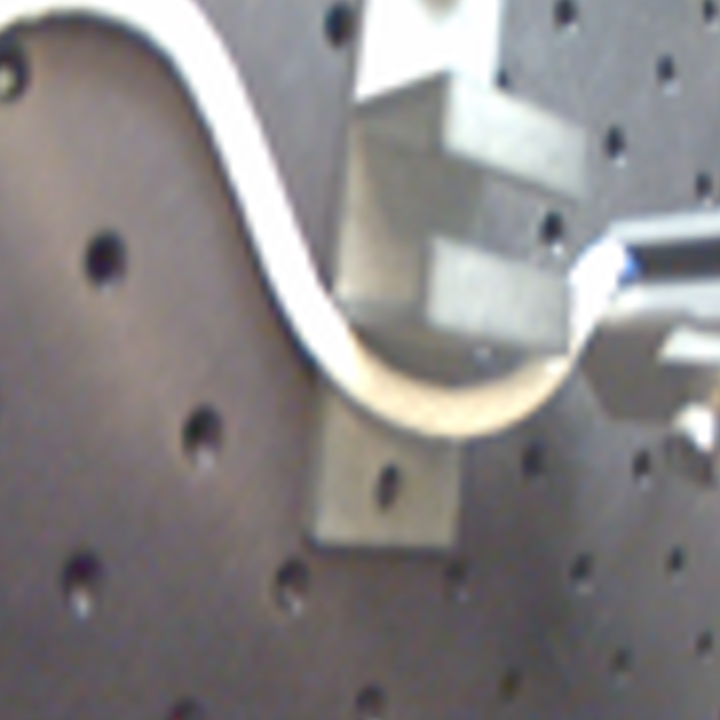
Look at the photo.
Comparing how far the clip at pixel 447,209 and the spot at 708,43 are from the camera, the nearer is the clip at pixel 447,209.
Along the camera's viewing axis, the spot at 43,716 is 4.4 in out.
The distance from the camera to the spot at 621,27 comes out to 6.8 in.
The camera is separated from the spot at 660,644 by 7.4 in.
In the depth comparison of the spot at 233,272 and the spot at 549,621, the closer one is the spot at 233,272.
